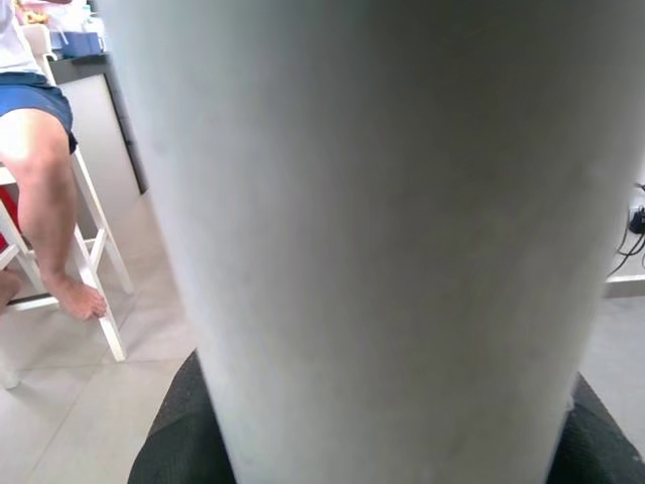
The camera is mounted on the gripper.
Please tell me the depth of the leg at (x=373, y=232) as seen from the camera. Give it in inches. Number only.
1.9

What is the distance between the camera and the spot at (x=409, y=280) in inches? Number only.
2.0

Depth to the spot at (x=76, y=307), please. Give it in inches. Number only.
40.2

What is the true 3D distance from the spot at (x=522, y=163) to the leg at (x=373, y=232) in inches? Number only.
0.7

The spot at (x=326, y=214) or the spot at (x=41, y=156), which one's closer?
spot at (x=326, y=214)

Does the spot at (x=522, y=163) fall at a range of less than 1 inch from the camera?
No.

